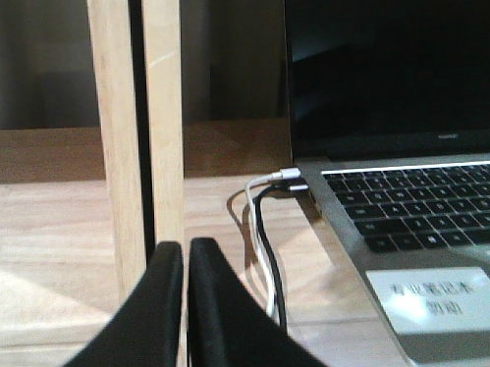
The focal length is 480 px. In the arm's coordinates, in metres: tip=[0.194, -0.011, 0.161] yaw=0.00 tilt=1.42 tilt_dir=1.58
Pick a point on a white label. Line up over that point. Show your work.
White label: at (445, 299)
Going straight down, the gripper lands: below the image
Offset right in the image ≈ 0.163 m
Offset up in the image ≈ 0.128 m
Image right, in the arm's axes = (cos(yaw), sin(yaw)) = (cos(0.00), sin(0.00)) = (1.000, 0.000)
Image up, in the arm's axes = (-sin(yaw), cos(yaw)) = (0.000, 1.000)
Move = offset right × image right + offset up × image up = 0.163 × (1.000, 0.000) + 0.128 × (0.000, 1.000) = (0.163, 0.128) m
Goal = tip + move = (0.194, -0.011) + (0.163, 0.128) = (0.357, 0.117) m
Distance to move = √(0.163² + 0.128²) = 0.207 m
Lined up before the move (within 0.02 m)? 0.207 ≥ 0.02, so no
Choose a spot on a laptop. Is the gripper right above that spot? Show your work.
Laptop: at (399, 21)
Going straight down, the gripper lands: below the image
Offset right in the image ≈ 0.204 m
Offset up in the image ≈ 0.367 m
Image right, in the arm's axes = (cos(yaw), sin(yaw)) = (cos(0.00), sin(0.00)) = (1.000, 0.000)
Image up, in the arm's axes = (-sin(yaw), cos(yaw)) = (0.000, 1.000)
Move = offset right × image right + offset up × image up = 0.204 × (1.000, 0.000) + 0.367 × (0.000, 1.000) = (0.204, 0.367) m
Goal = tip + move = (0.194, -0.011) + (0.204, 0.367) = (0.398, 0.356) m
Distance to move = √(0.204² + 0.367²) = 0.420 m
Lined up (within 0.02 m)? 0.420 ≥ 0.02, so no
